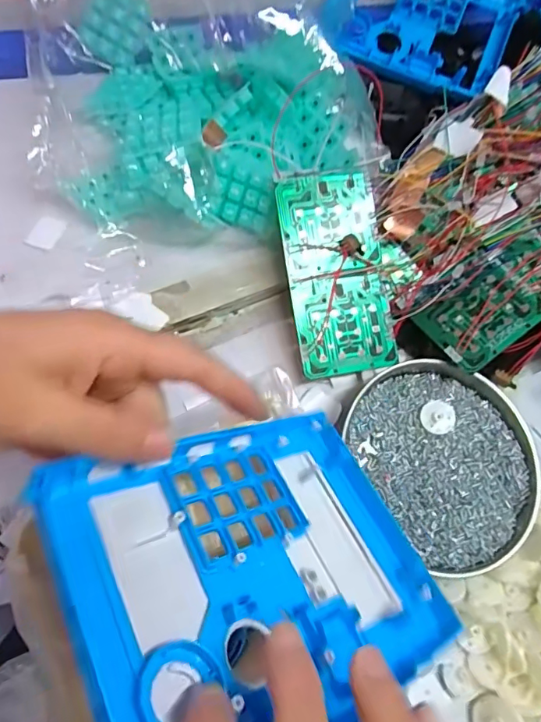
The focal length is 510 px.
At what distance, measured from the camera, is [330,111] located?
418mm

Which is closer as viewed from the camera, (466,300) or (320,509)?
(320,509)

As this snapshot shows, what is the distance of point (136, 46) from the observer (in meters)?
0.440

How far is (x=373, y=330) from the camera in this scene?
1.206 ft

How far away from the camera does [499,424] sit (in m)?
0.358

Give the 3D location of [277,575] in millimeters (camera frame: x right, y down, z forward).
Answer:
(3, 95, 225)

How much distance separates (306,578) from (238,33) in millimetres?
474

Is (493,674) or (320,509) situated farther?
(493,674)

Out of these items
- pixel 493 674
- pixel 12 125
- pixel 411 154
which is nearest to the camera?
pixel 493 674

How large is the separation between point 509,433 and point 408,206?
0.176 meters

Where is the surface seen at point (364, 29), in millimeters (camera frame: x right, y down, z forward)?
(87, -306, 466)

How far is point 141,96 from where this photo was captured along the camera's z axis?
0.411 metres

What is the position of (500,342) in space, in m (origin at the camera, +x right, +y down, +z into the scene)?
(0.154, -0.012, 0.339)

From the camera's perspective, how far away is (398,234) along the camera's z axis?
1.209 feet

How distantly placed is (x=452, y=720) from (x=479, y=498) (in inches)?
5.12

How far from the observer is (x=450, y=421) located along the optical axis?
13.88 inches

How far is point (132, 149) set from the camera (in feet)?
1.255

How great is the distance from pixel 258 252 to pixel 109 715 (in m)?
0.307

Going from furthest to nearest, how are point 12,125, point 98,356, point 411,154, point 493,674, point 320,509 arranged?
point 12,125 > point 411,154 > point 493,674 > point 320,509 > point 98,356

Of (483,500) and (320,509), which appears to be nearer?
(320,509)

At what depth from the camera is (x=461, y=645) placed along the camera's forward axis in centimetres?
31.0

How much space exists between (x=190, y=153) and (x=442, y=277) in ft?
0.678

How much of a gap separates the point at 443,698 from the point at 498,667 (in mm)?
38
